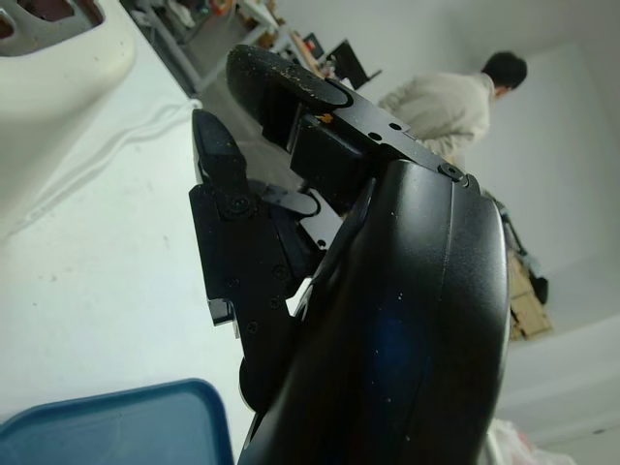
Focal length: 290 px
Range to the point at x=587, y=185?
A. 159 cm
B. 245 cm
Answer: B
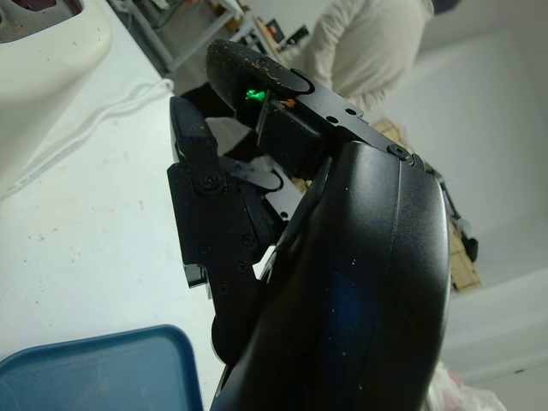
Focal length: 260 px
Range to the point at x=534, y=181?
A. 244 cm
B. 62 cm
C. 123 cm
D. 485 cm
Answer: A
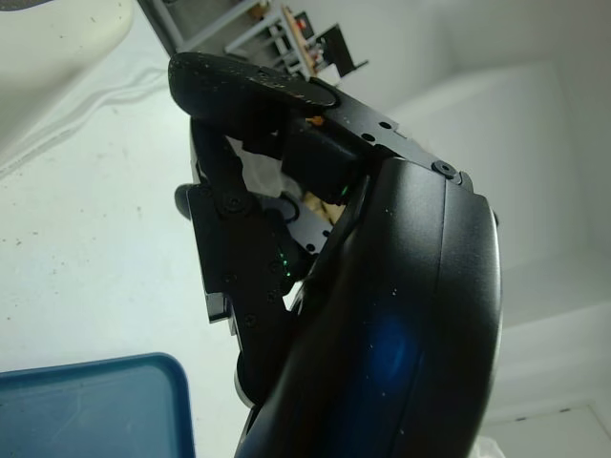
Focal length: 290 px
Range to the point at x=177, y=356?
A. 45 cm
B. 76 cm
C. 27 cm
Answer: C
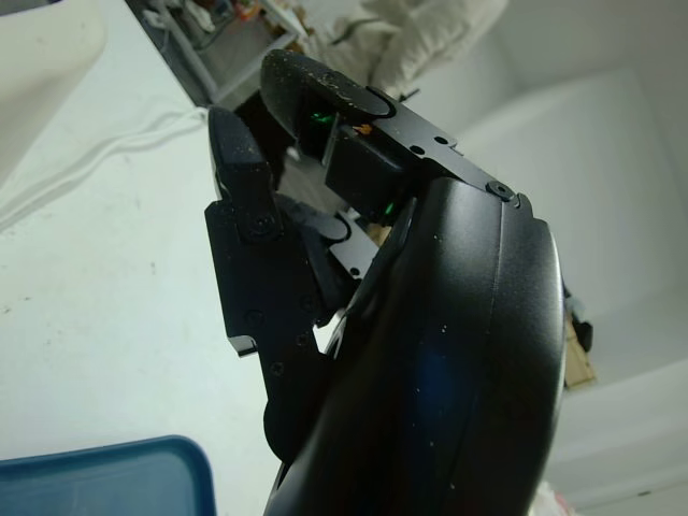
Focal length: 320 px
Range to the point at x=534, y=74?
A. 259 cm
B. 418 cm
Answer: A
